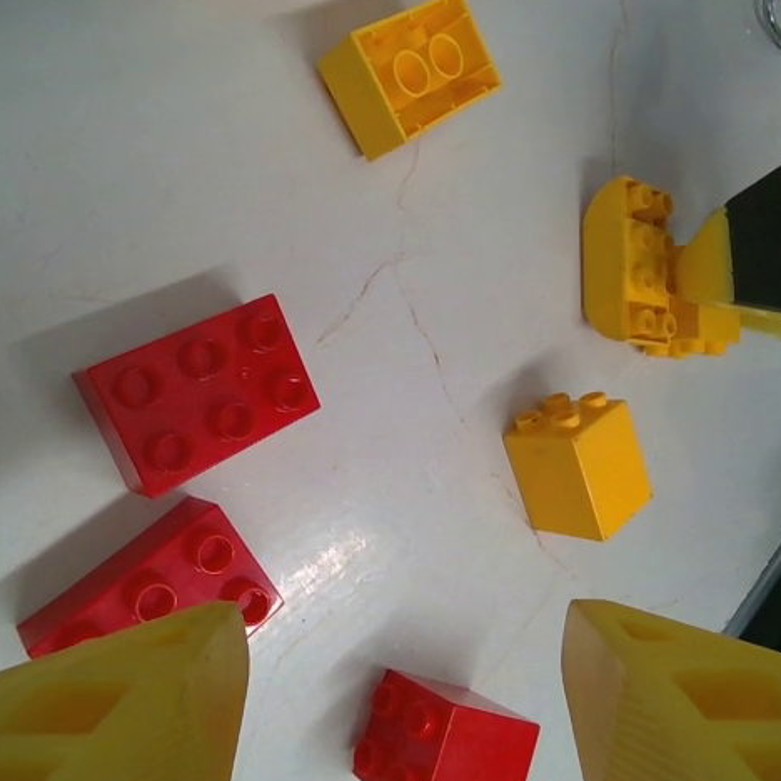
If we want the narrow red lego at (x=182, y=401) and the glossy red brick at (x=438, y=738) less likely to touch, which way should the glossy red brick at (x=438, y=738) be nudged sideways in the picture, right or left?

right

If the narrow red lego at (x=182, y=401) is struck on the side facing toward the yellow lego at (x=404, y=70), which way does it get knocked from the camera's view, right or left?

left

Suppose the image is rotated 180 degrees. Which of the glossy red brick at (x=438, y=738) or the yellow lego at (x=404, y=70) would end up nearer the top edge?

the glossy red brick

